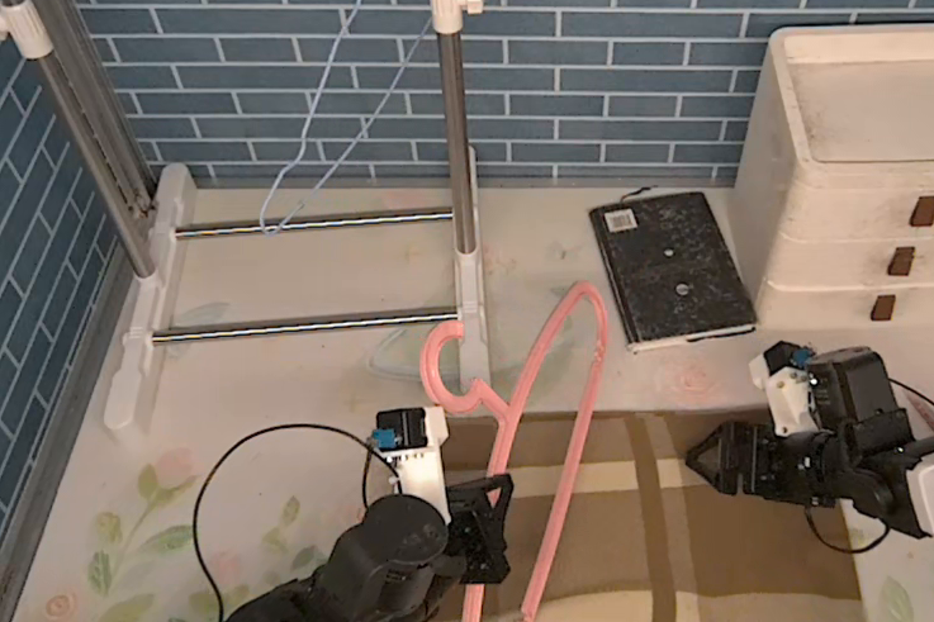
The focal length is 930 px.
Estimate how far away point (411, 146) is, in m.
1.227
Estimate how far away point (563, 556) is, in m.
0.849
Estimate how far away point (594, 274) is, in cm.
113.3
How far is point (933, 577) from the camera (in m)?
0.904
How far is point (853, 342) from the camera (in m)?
1.075
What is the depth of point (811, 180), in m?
0.911
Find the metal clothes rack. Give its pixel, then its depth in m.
(155, 222), 1.142 m
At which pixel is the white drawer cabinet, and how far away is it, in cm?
(892, 172), 90.4 cm
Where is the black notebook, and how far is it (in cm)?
(674, 274), 111.2 cm
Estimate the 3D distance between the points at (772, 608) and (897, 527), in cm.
20.2
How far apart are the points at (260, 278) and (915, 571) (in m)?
0.790
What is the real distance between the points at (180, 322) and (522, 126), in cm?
48.0
